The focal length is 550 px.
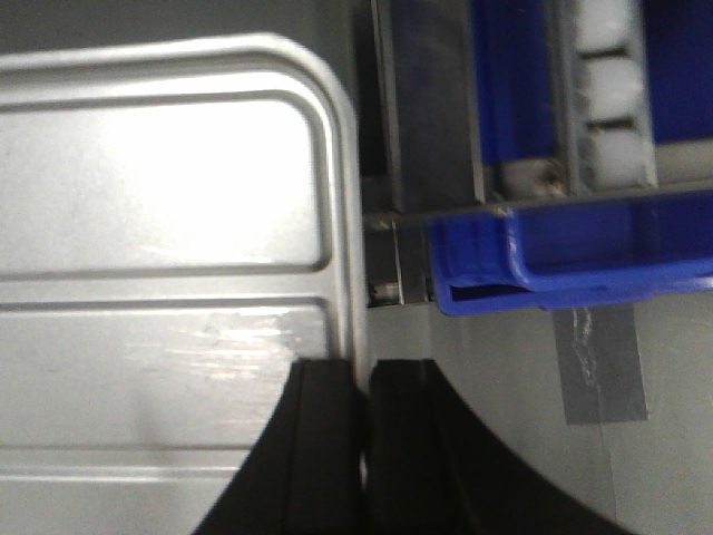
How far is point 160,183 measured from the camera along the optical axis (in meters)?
0.128

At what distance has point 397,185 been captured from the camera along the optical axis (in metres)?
0.255

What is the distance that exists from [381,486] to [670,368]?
1.032 metres

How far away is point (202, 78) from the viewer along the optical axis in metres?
0.124

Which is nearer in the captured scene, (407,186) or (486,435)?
(486,435)

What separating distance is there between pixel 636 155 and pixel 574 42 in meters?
0.059

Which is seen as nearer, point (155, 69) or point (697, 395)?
point (155, 69)

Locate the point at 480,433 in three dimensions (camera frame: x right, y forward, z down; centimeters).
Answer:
(1.9, 8.6, 2.8)

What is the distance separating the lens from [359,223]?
0.125m

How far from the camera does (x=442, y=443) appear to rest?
83 millimetres

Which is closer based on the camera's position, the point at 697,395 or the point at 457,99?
the point at 457,99

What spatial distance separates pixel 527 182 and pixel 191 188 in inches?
7.20

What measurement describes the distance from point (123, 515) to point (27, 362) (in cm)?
4.4

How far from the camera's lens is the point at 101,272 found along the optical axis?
131 mm

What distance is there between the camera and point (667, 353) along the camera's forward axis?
3.117 ft

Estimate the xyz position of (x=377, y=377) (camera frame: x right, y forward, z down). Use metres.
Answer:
(0.004, 0.105, 0.024)

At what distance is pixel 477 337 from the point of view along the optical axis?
99.5 cm

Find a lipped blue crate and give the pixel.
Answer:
(569, 251)
